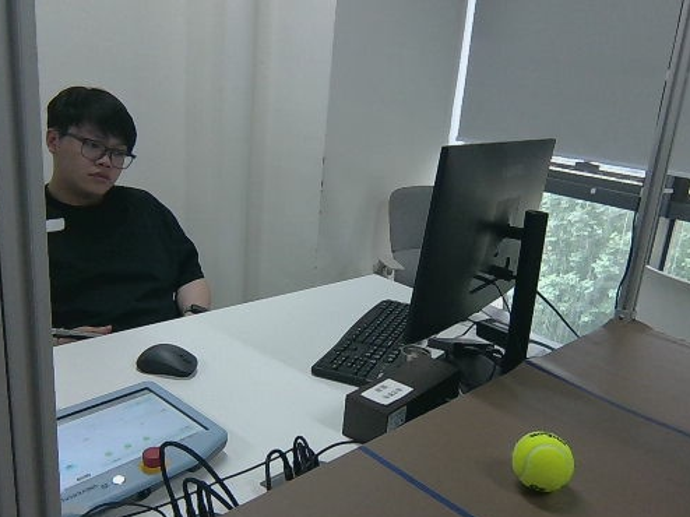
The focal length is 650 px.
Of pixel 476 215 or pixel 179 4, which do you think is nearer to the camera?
pixel 476 215

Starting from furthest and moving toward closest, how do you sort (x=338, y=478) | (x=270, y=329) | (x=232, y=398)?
(x=270, y=329)
(x=232, y=398)
(x=338, y=478)

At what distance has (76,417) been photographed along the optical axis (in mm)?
938

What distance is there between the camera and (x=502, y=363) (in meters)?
1.181

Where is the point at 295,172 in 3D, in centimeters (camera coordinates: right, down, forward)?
(-18.0, -31.2, 237.8)

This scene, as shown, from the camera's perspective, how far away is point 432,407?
105.1 centimetres

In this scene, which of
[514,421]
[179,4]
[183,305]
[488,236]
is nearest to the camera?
[514,421]

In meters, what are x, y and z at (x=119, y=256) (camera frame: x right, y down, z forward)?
(-0.556, -0.005, 1.617)

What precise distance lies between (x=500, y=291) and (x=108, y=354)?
29.36 inches

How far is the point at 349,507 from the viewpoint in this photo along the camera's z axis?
67.7 cm

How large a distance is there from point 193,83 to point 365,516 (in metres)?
2.128

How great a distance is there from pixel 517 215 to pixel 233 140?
148.7 cm

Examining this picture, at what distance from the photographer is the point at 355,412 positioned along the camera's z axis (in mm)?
986

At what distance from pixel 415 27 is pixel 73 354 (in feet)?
6.108

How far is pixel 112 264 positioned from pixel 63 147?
1.003 ft

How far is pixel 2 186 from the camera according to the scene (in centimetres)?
42.2

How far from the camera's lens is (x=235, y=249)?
2.605 metres

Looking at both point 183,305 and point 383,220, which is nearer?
point 183,305

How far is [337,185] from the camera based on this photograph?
2370 mm

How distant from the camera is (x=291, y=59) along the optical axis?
231.0cm

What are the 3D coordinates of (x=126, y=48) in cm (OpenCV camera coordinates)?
(-75.7, -72.8, 229.5)

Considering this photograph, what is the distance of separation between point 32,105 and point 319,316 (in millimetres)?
1089

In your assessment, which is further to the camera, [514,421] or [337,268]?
[337,268]
